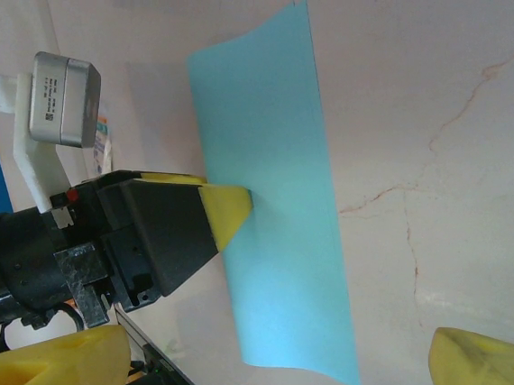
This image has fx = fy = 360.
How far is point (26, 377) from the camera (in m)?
0.073
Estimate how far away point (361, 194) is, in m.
0.156
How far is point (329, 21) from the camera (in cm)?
14.9
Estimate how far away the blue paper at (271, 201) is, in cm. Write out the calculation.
Real size: about 20.5 cm
Edge pixels: (247, 34), (296, 367)
Size in the image = sqrt((296 - 247)^2 + (367 - 34)^2) = 337 px
Depth = focal length * real size / size in the image = 360 * 20.5 / 337 = 21.9 cm
